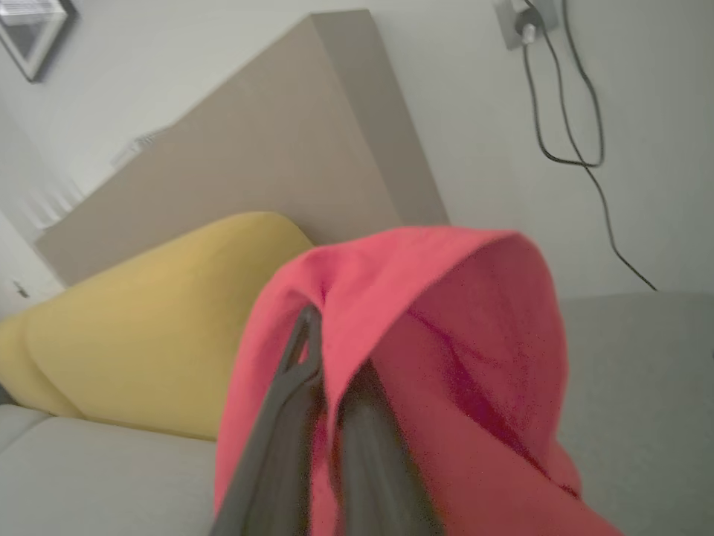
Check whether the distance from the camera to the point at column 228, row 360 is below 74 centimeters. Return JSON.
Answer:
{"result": true}
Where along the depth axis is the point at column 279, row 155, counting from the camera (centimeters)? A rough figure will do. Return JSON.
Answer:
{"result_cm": 70}
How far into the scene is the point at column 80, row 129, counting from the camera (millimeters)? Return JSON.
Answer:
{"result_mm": 1267}
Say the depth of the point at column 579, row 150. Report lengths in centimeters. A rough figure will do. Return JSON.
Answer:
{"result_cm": 73}
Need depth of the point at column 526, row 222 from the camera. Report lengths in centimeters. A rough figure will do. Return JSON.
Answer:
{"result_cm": 85}
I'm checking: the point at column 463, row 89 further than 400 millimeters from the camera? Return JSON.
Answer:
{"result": true}
